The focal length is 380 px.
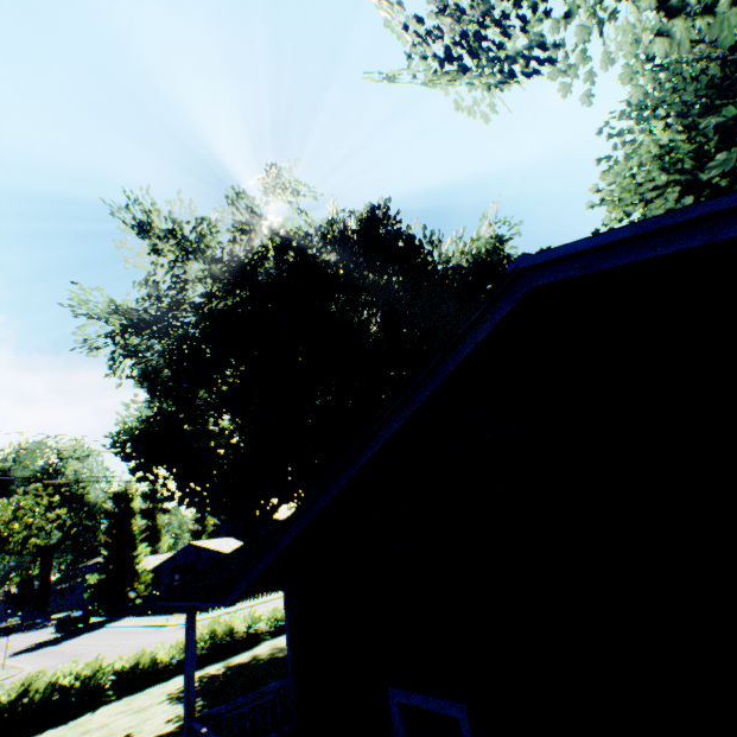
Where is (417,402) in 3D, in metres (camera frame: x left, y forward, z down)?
(-0.46, 3.53, 0.32)

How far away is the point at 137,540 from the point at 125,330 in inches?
1764

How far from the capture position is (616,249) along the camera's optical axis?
7.86 ft

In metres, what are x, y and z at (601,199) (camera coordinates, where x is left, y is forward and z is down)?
(-8.56, 13.85, -6.19)

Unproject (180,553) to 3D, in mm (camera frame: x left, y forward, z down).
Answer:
(22956, 46860, 22716)

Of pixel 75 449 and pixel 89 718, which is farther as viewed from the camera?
pixel 75 449

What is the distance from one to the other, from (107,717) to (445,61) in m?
22.2

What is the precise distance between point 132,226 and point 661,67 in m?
22.4

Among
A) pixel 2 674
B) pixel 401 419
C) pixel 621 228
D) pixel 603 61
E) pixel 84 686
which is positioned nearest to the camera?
pixel 621 228

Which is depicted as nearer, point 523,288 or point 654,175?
point 523,288

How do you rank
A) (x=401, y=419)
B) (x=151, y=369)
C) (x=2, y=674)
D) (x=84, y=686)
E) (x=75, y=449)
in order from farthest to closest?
(x=75, y=449) → (x=2, y=674) → (x=151, y=369) → (x=84, y=686) → (x=401, y=419)

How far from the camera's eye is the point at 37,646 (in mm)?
33271

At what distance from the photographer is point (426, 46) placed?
8.84 meters

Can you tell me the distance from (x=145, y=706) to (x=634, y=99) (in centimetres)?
2294

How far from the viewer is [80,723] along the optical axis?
1283 centimetres

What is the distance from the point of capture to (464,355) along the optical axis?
3188 mm

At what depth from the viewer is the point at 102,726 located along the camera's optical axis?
39.8 feet

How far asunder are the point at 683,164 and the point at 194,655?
1793 centimetres

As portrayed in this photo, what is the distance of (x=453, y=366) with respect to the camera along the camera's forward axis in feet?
10.7

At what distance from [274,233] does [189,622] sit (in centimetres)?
1864

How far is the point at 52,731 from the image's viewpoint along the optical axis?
1255 centimetres

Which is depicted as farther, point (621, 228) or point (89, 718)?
point (89, 718)

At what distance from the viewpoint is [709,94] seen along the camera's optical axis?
33.2 ft
